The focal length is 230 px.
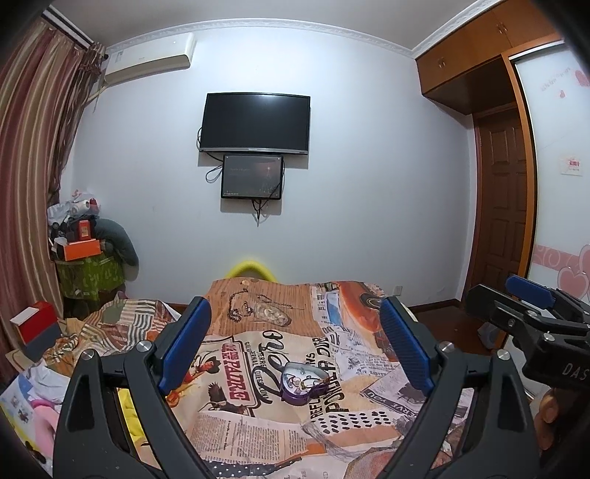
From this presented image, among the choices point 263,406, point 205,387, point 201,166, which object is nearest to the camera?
point 263,406

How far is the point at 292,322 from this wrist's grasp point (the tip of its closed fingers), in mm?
642

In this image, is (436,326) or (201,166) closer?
(201,166)

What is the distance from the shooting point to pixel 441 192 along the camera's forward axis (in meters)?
1.702

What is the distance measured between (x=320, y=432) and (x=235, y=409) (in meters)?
0.146

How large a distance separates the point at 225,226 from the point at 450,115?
2286 mm

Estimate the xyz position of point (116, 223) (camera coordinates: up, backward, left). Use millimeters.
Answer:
(96, -1214, 1250)

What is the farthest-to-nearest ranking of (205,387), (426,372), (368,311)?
(368,311) → (205,387) → (426,372)

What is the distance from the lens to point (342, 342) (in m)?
0.578

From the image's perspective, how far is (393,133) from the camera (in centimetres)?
155.2

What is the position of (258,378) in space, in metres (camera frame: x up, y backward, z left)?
(-0.292, -0.400, 0.077)

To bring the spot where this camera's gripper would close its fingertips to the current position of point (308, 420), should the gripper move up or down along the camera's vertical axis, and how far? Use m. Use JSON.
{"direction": "down", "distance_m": 0.275}

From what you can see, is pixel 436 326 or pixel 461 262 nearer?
pixel 436 326

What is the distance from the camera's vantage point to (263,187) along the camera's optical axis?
1.415 m

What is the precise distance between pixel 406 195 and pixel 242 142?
130.5 centimetres

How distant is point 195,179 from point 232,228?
0.429 m

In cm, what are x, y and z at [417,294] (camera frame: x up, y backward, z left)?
(-52.4, -183.6, -113.0)

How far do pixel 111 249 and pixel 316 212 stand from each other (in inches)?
58.00

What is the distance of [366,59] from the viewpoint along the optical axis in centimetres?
140.9

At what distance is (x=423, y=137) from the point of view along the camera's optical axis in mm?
1593

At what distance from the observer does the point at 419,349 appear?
0.266 feet

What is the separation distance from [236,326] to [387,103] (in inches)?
73.20

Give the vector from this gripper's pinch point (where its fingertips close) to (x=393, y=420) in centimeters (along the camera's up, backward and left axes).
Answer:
(-26.8, -12.6, -16.2)

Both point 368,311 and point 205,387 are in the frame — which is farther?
point 368,311

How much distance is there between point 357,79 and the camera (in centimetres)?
143.7

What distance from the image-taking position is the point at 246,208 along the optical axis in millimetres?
1494

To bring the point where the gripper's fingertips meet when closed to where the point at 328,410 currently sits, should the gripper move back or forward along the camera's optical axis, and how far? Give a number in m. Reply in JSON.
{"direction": "forward", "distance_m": 0.169}
